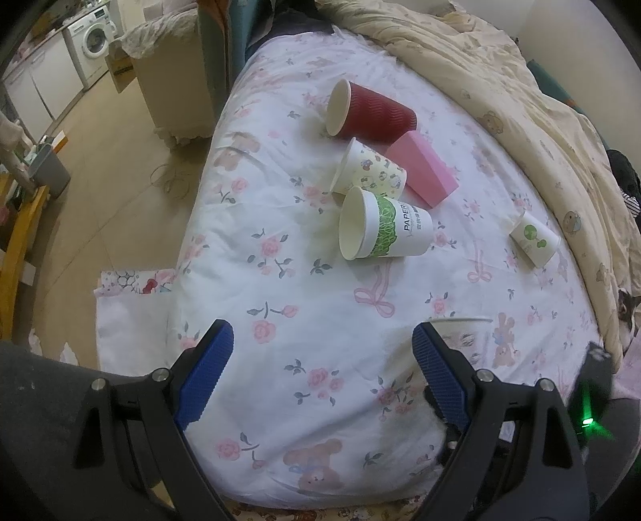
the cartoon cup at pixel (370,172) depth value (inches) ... 9.4
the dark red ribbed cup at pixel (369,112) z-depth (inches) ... 10.7
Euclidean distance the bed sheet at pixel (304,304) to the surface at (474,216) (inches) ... 11.2
